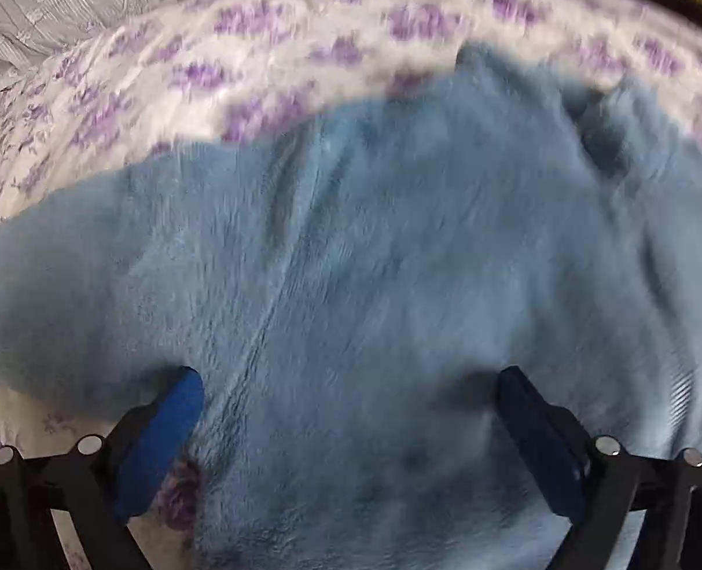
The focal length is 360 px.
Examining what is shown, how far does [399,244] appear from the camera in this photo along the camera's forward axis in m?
0.123

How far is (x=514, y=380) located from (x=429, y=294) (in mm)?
39

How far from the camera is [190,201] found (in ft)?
0.443

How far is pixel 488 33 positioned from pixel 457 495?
0.302 m

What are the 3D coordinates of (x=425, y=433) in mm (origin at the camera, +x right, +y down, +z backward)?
(22, 44, -98)

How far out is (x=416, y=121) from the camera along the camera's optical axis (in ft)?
0.487

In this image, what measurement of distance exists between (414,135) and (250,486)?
15.0 cm

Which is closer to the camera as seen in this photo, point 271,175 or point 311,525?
point 311,525

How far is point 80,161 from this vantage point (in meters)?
0.183

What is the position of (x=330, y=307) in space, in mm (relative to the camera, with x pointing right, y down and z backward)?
(-7, 7, -118)

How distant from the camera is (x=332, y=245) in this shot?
0.412 ft

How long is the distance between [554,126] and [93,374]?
232 mm

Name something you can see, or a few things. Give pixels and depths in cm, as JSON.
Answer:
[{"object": "floral bedspread", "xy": [295, 37], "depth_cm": 23.6}]

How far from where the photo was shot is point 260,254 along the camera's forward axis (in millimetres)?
127

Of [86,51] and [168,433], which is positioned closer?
[168,433]

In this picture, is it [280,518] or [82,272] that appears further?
[82,272]

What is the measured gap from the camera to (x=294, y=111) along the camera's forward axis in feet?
0.643

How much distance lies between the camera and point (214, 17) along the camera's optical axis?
0.251 m
